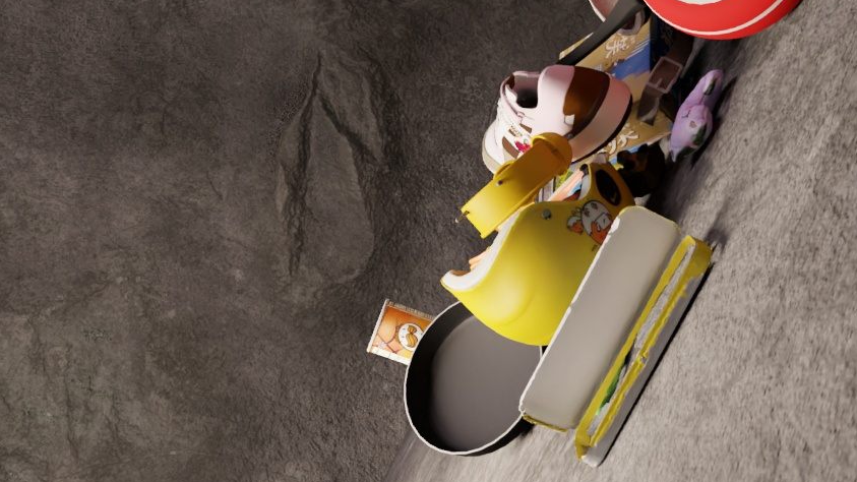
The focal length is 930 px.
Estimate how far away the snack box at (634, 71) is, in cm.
119.4
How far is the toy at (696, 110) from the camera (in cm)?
96.5
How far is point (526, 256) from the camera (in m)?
0.93
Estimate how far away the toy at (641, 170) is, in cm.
105.5
